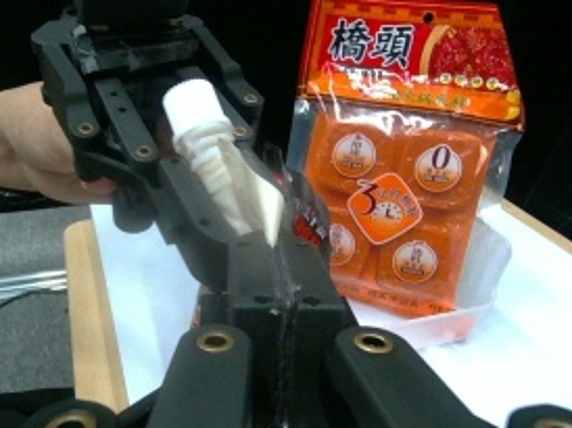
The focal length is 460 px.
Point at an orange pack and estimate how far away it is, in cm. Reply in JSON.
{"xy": [406, 130], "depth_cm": 37.3}
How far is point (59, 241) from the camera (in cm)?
157.7
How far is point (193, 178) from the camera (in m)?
0.156
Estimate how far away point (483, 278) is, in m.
0.379
